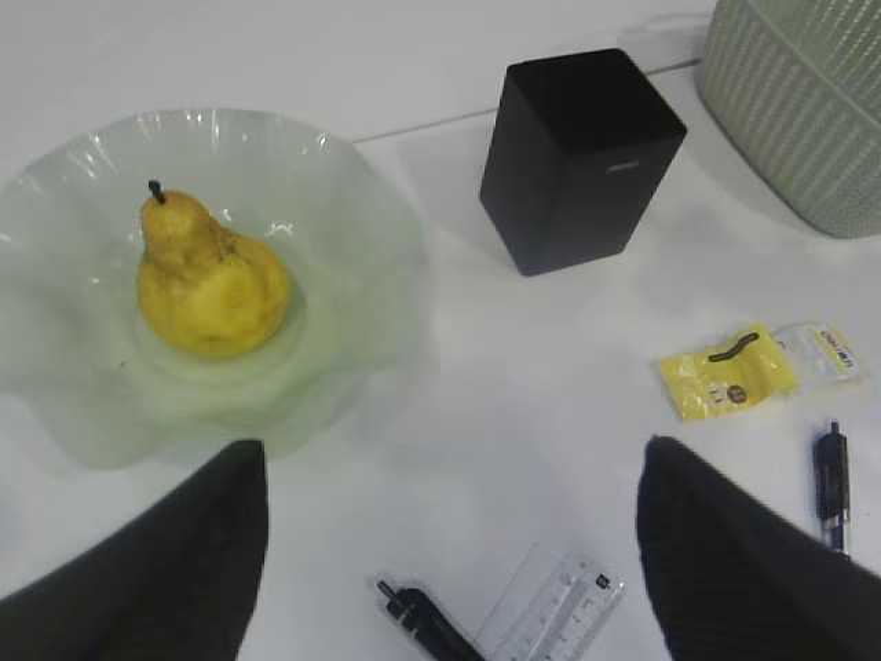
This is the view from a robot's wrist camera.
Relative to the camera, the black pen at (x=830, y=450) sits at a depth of 36.4cm.
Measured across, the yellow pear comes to 7.2cm.
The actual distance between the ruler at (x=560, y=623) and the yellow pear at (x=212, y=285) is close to 21.7cm.
